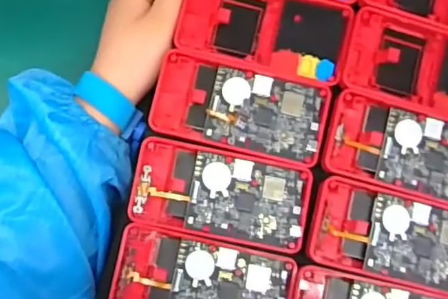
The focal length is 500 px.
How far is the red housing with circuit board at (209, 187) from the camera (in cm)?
35.4
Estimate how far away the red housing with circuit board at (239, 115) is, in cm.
35.9
